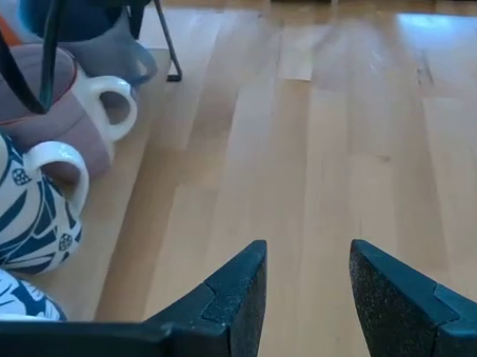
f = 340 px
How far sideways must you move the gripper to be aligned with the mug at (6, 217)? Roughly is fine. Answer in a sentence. With respect to the gripper tips, the lateral displacement of the mug at (6, 217) is 18 centimeters left.
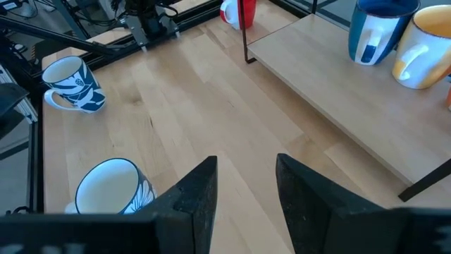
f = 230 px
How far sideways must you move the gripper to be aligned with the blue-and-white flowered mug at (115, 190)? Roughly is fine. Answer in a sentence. With respect to the gripper tips, the lateral displacement of the blue-and-white flowered mug at (115, 190) is 15 centimeters left.
